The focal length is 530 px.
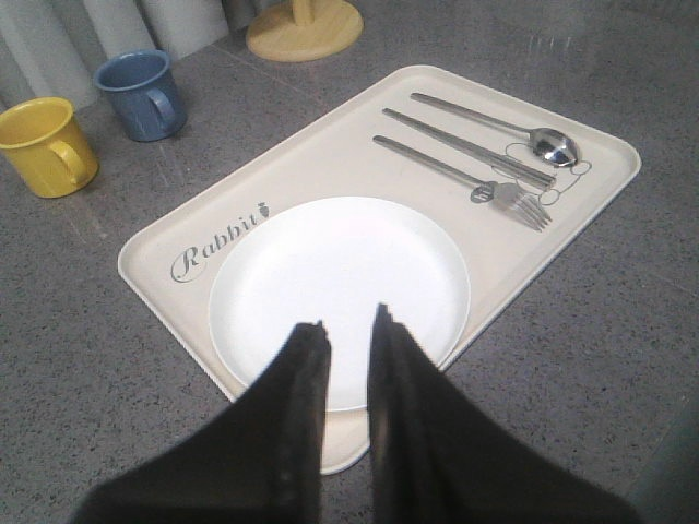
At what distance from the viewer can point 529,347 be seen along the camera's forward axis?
13.91 inches

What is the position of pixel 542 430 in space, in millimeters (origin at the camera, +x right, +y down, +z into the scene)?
(113, 113, 317)

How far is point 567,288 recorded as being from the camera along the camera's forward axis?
0.381 metres

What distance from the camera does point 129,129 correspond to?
55.2cm

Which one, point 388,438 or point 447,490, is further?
point 388,438

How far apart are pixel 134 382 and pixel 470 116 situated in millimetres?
378

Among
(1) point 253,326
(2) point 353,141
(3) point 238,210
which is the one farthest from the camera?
(2) point 353,141

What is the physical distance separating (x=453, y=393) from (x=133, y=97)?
0.510 metres

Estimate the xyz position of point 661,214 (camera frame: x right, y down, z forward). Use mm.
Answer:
(240, -18, 418)

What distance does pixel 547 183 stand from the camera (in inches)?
17.72

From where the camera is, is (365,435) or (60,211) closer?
(365,435)

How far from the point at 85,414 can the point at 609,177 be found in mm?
434

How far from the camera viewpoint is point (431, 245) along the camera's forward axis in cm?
40.5

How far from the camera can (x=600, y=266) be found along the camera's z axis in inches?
15.37

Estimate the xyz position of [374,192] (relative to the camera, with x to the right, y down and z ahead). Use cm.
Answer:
(2.1, -4.0, 46.9)

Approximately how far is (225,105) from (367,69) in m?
0.165

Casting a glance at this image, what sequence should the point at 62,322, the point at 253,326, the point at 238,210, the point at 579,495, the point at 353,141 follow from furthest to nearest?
the point at 353,141 → the point at 238,210 → the point at 62,322 → the point at 253,326 → the point at 579,495

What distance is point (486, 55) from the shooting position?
1.981 feet

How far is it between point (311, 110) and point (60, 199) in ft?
0.852

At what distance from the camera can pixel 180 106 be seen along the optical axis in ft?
1.836

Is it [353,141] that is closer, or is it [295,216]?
[295,216]

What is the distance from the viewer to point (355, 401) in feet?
1.090
